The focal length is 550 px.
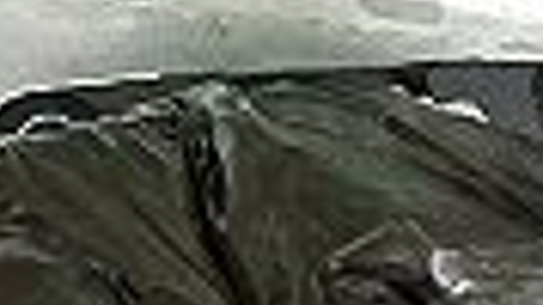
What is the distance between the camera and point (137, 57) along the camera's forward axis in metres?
0.771

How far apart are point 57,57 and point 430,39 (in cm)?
59.7

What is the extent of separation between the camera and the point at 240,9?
2.737ft

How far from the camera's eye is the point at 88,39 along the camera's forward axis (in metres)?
0.753

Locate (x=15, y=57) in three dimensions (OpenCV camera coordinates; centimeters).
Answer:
(-33.8, -12.5, 72.1)

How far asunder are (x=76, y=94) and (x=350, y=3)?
55.7 centimetres

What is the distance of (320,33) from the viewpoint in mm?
875

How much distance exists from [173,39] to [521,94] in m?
0.461

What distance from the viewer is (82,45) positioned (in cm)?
75.0

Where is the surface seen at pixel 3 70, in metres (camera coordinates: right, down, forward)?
(-0.351, -0.108, 0.714)

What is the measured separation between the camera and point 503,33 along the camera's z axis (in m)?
1.002

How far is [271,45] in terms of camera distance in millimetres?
843

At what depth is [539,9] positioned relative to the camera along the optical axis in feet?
3.400
